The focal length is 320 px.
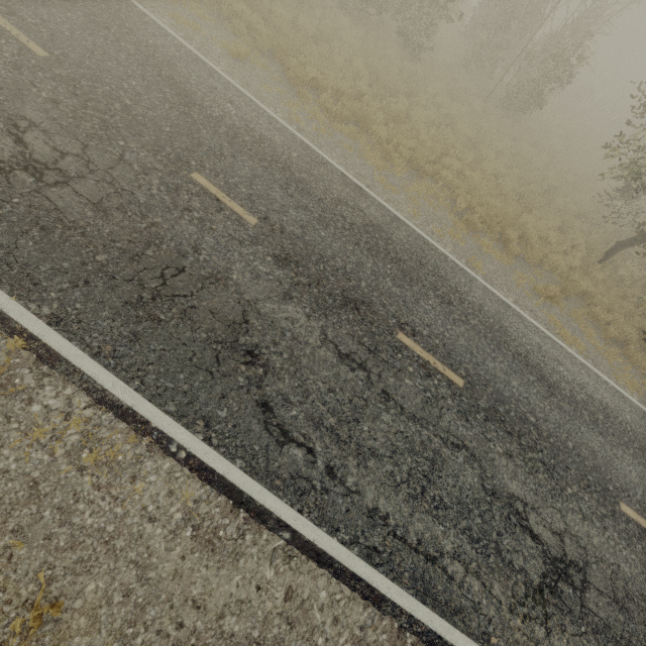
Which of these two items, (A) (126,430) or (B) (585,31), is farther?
(B) (585,31)

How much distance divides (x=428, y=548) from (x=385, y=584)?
32.9 inches

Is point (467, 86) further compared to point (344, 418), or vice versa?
point (467, 86)

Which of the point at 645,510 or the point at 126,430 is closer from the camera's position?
the point at 126,430

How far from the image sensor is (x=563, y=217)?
13250 millimetres

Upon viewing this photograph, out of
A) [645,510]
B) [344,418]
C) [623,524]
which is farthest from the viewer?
[645,510]

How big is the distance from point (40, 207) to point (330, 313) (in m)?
4.66

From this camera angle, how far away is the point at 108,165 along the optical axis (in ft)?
18.0

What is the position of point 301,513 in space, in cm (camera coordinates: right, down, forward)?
(-28, 249, 423)

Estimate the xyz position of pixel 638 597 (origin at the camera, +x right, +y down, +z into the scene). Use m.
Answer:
(5.52, 4.80, 5.65)

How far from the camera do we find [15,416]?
368cm

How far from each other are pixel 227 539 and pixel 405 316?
4806 millimetres

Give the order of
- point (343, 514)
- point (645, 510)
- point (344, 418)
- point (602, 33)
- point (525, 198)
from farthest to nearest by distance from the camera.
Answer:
point (602, 33)
point (525, 198)
point (645, 510)
point (344, 418)
point (343, 514)

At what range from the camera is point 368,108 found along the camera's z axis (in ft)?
35.5

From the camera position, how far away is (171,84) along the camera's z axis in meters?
7.19

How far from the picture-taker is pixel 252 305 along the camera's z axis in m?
5.32

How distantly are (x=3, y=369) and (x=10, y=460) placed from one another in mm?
1045

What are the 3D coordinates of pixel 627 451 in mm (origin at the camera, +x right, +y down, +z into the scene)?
(7074, 2991, 7508)

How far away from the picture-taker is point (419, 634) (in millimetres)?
4195

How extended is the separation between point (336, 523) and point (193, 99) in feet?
28.9

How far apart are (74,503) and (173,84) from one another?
822 centimetres

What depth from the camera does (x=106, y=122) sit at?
5883 mm

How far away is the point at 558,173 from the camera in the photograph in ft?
53.6
